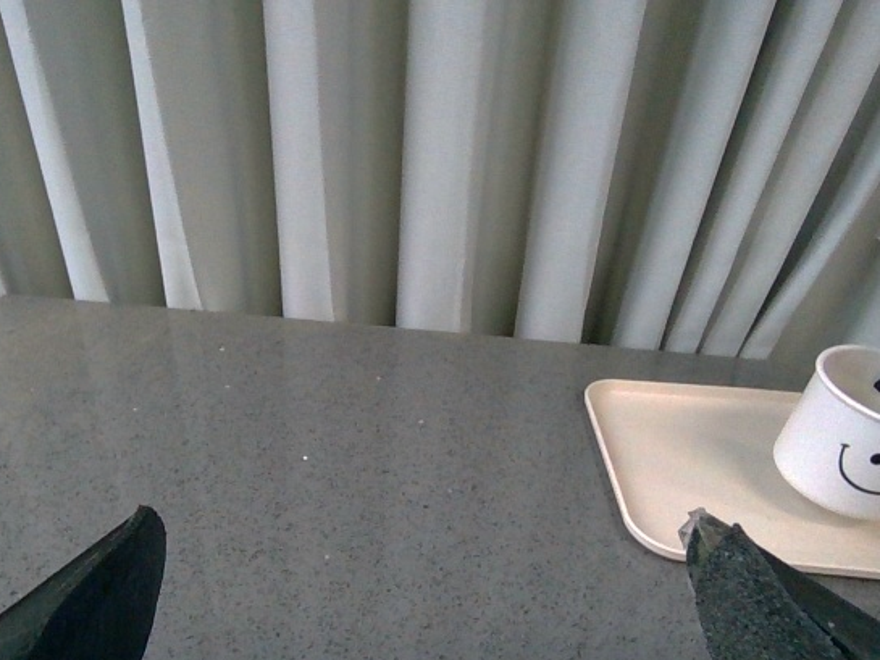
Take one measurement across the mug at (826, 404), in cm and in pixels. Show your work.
True span ≈ 10.4 cm
Opposite edges: (826, 350), (826, 507)
Span in pixels = 507 - 350 = 157 px
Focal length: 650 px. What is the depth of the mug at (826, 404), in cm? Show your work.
Depth = focal length × true span / span in pixels = 650 × 10.4 / 157 = 43.1 cm
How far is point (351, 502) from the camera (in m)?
0.460
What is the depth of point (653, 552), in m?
0.425
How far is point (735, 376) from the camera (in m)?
0.631
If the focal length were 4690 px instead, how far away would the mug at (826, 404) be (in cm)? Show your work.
Depth = focal length × true span / span in pixels = 4690 × 10.4 / 157 = 310.7 cm
